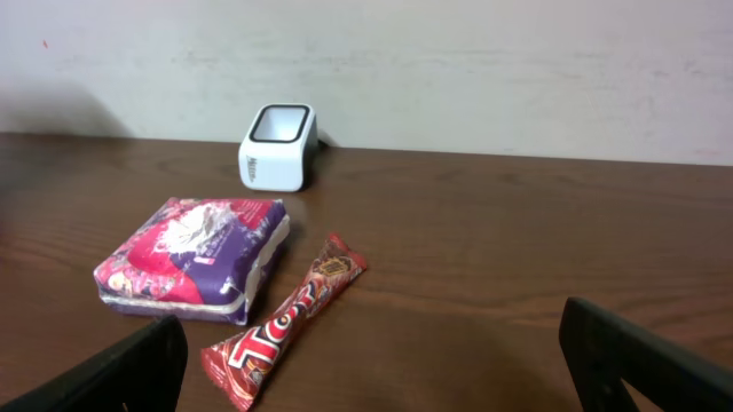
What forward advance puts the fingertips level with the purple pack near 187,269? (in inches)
Looks like 6.6 in.

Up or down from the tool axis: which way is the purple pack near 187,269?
You'd move down.

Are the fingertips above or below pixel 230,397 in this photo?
The fingertips appear above pixel 230,397 in the photo.

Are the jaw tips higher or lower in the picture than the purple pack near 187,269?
The jaw tips are lower in the picture.

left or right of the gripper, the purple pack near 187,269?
Should be left.

